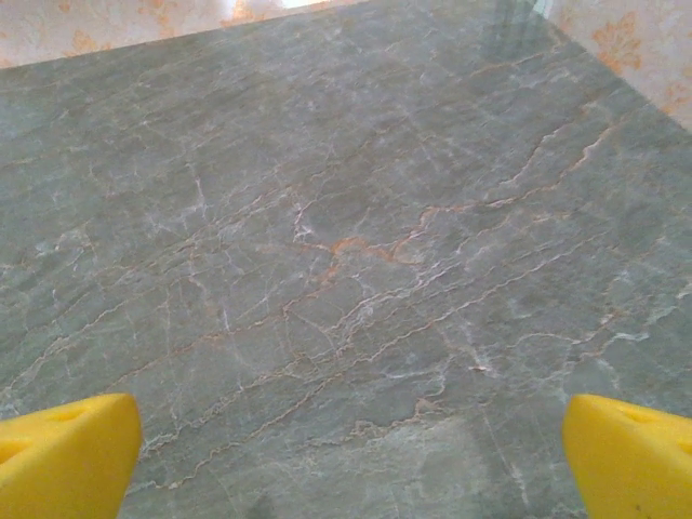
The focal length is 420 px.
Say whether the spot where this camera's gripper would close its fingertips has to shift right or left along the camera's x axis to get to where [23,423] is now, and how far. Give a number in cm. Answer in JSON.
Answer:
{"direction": "left", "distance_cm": 6.0}

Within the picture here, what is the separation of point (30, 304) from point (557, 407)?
0.228m

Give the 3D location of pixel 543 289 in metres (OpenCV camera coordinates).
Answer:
(0.082, 0.014, 0.180)

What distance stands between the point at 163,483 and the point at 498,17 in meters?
0.377

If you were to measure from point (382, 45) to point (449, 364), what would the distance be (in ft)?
0.837

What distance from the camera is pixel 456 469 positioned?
0.459ft

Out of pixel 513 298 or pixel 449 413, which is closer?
pixel 449 413

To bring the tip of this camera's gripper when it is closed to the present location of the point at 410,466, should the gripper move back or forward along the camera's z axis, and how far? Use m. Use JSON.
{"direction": "forward", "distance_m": 0.048}

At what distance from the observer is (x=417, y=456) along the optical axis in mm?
143

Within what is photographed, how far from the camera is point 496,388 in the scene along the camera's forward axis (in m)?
0.156

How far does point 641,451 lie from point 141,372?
0.546 feet

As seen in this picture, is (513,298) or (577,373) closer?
(577,373)

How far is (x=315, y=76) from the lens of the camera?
0.976 ft

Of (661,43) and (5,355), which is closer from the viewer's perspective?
(5,355)

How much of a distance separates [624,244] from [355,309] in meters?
0.127

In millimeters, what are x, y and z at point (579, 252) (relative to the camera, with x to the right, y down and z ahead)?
(104, -2, 190)

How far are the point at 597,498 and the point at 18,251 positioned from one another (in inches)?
10.20

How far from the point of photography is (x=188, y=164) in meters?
0.247

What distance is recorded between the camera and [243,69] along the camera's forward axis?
1.019 feet

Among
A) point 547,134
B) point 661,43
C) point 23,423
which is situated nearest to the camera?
point 23,423

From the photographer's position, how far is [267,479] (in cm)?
14.2

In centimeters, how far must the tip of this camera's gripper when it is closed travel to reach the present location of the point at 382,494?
6.2

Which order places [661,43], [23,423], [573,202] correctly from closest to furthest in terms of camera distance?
[23,423], [573,202], [661,43]

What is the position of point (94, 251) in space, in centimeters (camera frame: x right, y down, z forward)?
(-12.8, -0.2, 21.0)

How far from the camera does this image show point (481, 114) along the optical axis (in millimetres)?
258

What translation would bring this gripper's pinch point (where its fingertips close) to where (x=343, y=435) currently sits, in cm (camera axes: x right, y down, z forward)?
(-0.3, 2.8, 5.6)

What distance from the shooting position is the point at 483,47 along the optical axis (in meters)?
0.307
